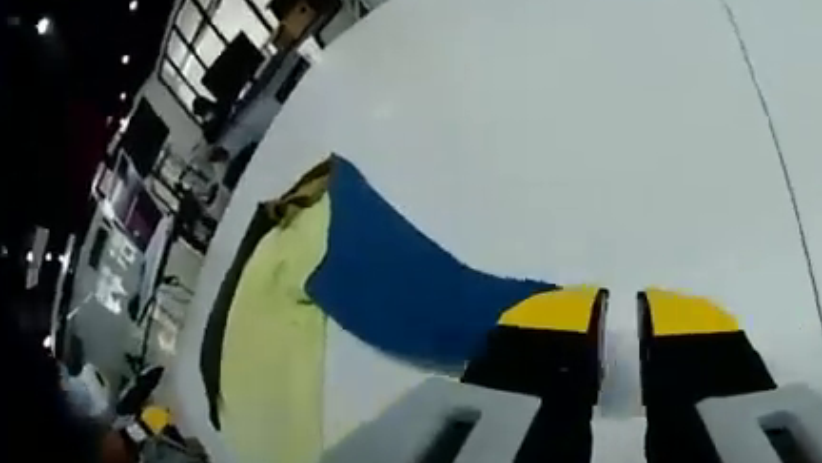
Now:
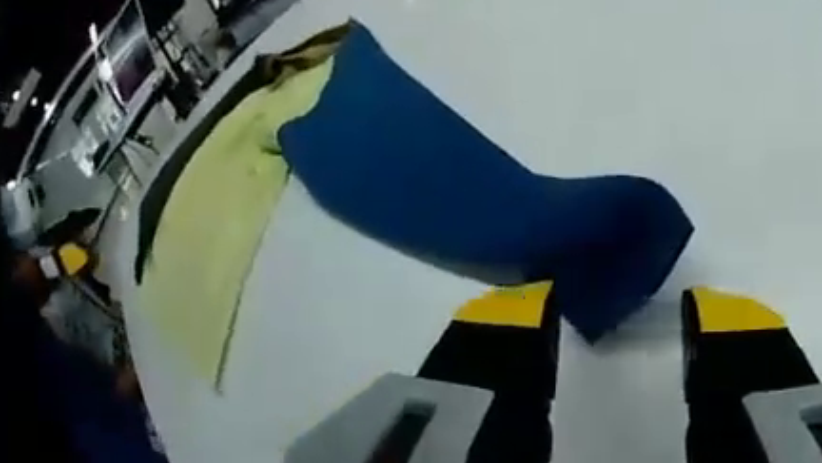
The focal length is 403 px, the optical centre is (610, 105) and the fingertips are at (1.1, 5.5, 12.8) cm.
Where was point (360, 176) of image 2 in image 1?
[382, 307]
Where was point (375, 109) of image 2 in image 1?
[376, 244]
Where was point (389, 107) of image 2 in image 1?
[385, 240]
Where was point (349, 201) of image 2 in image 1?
[380, 331]
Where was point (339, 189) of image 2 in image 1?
[370, 322]
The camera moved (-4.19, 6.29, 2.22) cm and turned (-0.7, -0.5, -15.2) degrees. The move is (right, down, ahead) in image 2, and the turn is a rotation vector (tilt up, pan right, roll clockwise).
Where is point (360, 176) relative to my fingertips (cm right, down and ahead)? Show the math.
In image 1: (382, 307)
Lens distortion: too large to triangulate
Depth ~ 20.8 cm
Right of the camera ~ -15.2 cm
Down from the camera ~ 4.3 cm
From the fingertips = (right, down, depth) - fingertips = (-15.2, 4.3, 20.8) - (1.1, 5.5, 12.8) = (-16.3, -1.2, 8.0) cm
Between the fingers? no
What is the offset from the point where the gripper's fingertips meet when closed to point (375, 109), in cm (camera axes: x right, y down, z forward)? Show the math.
In image 1: (376, 244)
Lens distortion: too large to triangulate
Depth ~ 26.2 cm
Right of the camera ~ -17.4 cm
Down from the camera ~ 0.3 cm
From the fingertips = (right, down, depth) - fingertips = (-17.4, 0.3, 26.2) - (1.1, 5.5, 12.8) = (-18.5, -5.2, 13.4) cm
Between the fingers? no
